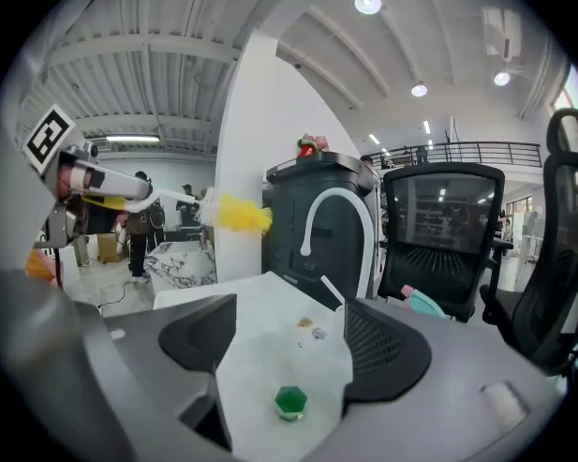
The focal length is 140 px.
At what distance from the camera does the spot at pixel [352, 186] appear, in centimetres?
Looks like 51 cm.

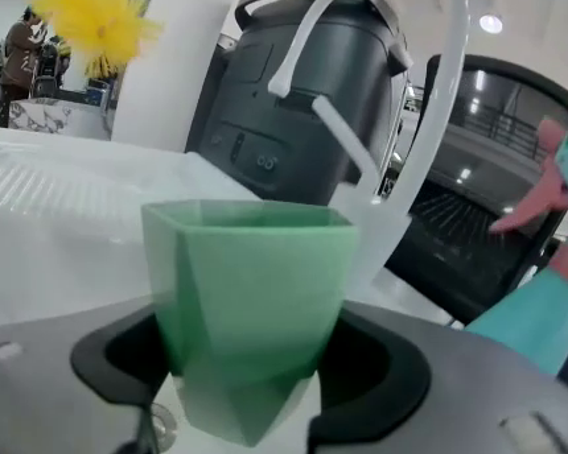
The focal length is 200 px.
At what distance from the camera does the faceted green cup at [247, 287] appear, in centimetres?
Looks like 6 cm.

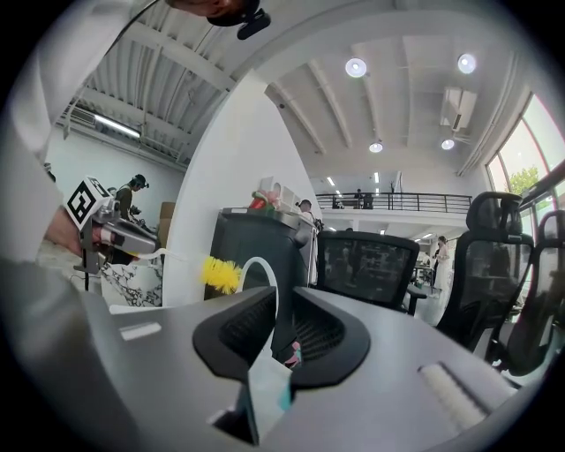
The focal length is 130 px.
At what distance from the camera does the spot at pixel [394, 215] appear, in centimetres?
Looks like 418 cm.

